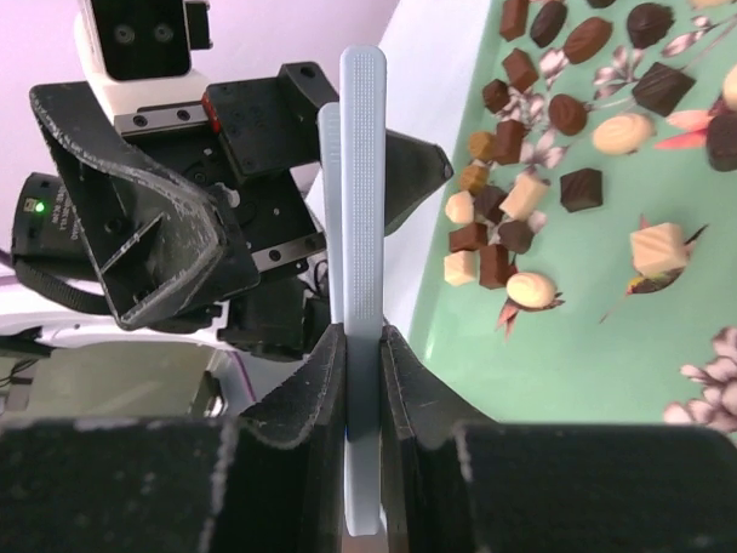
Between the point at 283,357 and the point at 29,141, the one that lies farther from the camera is the point at 29,141.
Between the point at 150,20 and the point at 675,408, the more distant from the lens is the point at 675,408.
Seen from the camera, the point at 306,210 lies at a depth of twenty-four centimetres.
